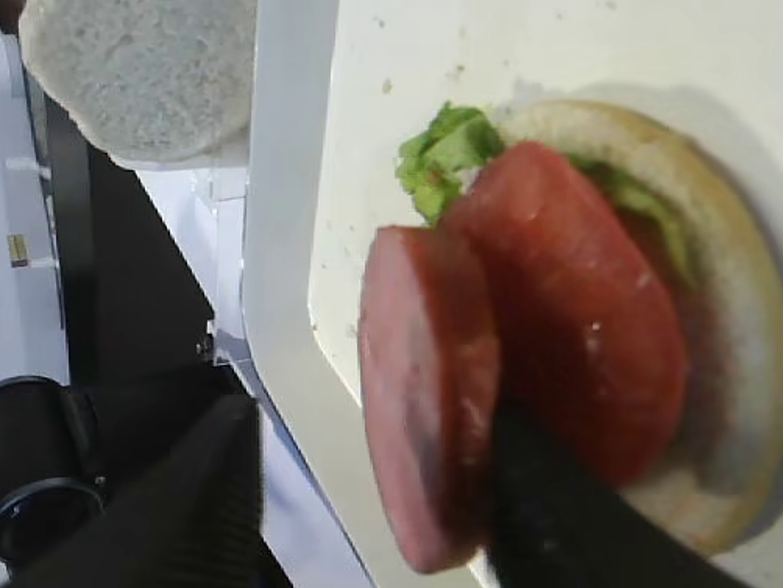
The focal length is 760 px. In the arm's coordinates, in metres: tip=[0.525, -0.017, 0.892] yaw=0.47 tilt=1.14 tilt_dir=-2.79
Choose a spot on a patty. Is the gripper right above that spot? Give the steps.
Patty: pixel (431, 412)
Spot straight below the gripper: (405, 448)
Error right in the picture ≈ 0.009 m
Error up in the picture ≈ 0.011 m
Picture right, in the arm's axes = (cos(yaw), sin(yaw)) = (cos(0.47), sin(0.47)) = (0.892, 0.453)
Picture up, in the arm's axes = (-sin(yaw), cos(yaw)) = (-0.453, 0.892)
Move = error right × picture right + error up × picture up = 0.009 × (0.892, 0.453) + 0.011 × (-0.453, 0.892) = (0.003, 0.014) m
New position = tip + move = (0.525, -0.017) + (0.003, 0.014) = (0.528, -0.003) m
Distance to move = √(0.003² + 0.014²) = 0.014 m
Lined up (within 0.02 m)? 0.014 < 0.02, so yes
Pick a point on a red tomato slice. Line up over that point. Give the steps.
Red tomato slice: pixel (573, 318)
Spot straight below the gripper: (405, 448)
Error right in the picture ≈ 0.003 m
Error up in the picture ≈ 0.019 m
Picture right, in the arm's axes = (cos(yaw), sin(yaw)) = (cos(0.47), sin(0.47)) = (0.892, 0.453)
Picture up, in the arm's axes = (-sin(yaw), cos(yaw)) = (-0.453, 0.892)
Move = error right × picture right + error up × picture up = 0.003 × (0.892, 0.453) + 0.019 × (-0.453, 0.892) = (-0.006, 0.018) m
New position = tip + move = (0.525, -0.017) + (-0.006, 0.018) = (0.519, 0.001) m
Distance to move = √((-0.006)² + 0.018²) = 0.019 m
Lined up before the move (within 0.02 m)? 0.019 < 0.02, so yes
